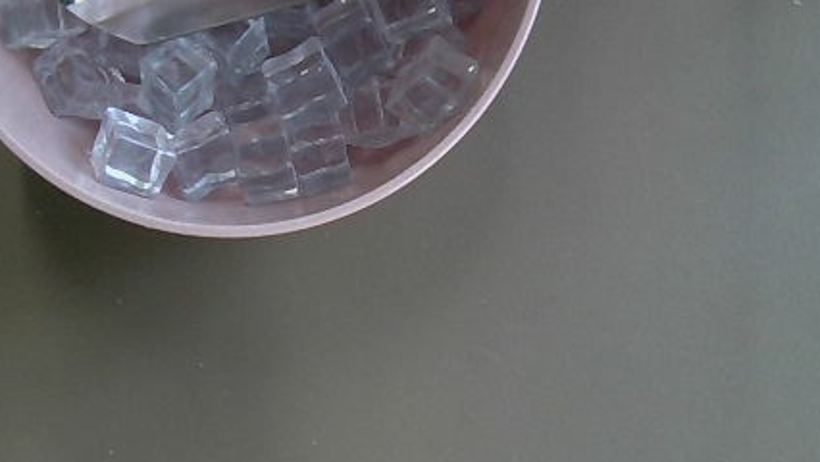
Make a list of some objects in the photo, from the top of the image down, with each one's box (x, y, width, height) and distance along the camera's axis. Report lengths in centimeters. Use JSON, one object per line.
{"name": "clear ice cube", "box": [264, 4, 54, 52], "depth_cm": 31.0}
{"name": "clear ice cube", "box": [200, 17, 69, 60], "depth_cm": 30.8}
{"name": "clear ice cube", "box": [387, 37, 90, 94], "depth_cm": 30.0}
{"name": "clear ice cube", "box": [141, 37, 77, 94], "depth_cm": 30.7}
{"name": "clear ice cube", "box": [262, 37, 84, 80], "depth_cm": 31.0}
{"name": "clear ice cube", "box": [33, 38, 108, 81], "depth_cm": 31.1}
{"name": "clear ice cube", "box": [345, 77, 61, 73], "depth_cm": 31.1}
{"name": "clear ice cube", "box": [229, 102, 69, 102], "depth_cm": 31.1}
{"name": "clear ice cube", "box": [90, 108, 85, 88], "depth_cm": 30.4}
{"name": "clear ice cube", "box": [173, 112, 66, 88], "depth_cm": 30.9}
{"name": "clear ice cube", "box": [285, 112, 65, 84], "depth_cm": 31.2}

